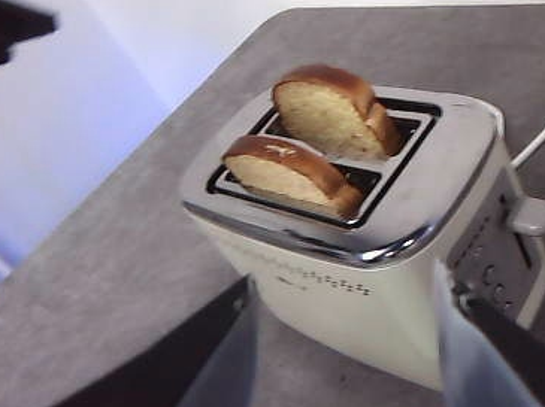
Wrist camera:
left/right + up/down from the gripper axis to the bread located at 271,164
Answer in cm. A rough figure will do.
left: 5, then down: 9
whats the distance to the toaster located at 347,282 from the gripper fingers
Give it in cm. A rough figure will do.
32
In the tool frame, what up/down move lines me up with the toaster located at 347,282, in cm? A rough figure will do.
down: 16
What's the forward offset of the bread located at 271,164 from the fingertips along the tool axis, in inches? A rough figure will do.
12
